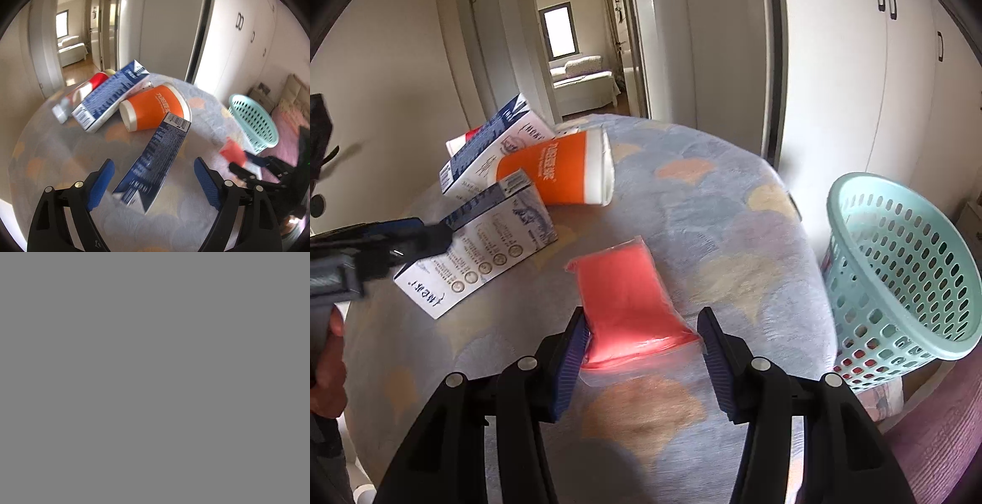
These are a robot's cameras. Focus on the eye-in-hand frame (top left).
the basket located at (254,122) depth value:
425 mm
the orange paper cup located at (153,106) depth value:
186 mm
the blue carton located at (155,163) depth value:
125 mm
